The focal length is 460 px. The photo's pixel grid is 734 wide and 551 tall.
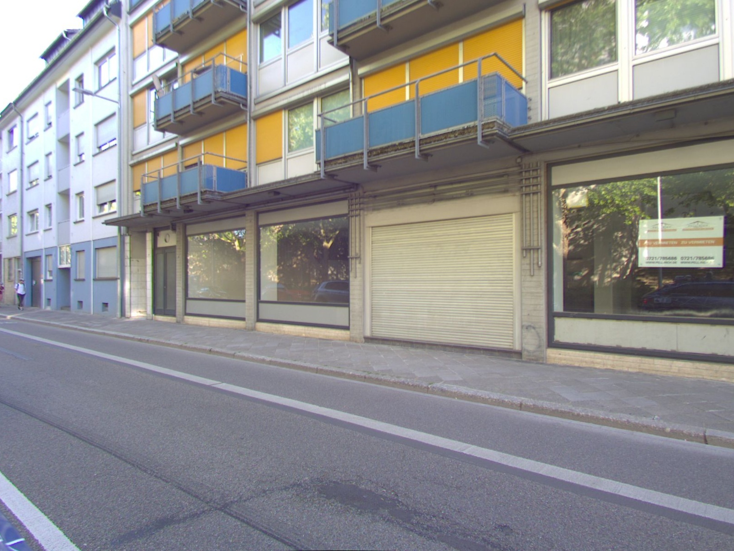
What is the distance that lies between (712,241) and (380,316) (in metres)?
5.93

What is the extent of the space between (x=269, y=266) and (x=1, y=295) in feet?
83.5

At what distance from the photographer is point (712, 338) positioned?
6.68 metres

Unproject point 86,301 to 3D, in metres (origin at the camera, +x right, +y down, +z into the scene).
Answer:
(-13.18, 1.19, 20.85)

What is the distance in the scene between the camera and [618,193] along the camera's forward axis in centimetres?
867

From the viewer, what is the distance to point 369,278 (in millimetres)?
10422

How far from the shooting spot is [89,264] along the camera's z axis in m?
20.7

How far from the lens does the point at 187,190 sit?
12.6 meters

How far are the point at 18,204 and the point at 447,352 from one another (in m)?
31.4

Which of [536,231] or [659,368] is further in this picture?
[536,231]

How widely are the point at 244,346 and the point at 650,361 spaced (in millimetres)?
7813

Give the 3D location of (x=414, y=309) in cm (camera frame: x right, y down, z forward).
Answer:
(99, 69, 968)

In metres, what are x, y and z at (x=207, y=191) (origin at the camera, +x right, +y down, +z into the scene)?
(-4.29, -2.20, 12.06)

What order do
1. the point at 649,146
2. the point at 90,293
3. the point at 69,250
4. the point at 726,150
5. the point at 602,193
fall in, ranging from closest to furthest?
the point at 726,150 → the point at 649,146 → the point at 602,193 → the point at 90,293 → the point at 69,250

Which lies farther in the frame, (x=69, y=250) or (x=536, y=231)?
(x=69, y=250)

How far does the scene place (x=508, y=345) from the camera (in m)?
8.45

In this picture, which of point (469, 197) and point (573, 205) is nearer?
point (573, 205)

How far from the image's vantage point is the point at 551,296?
806 cm

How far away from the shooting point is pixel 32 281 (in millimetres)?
27595

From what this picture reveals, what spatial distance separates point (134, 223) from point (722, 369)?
17.0m

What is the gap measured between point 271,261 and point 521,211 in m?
7.55

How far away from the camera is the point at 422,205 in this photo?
956 centimetres

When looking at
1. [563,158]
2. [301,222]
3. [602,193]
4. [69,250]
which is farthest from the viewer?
[69,250]
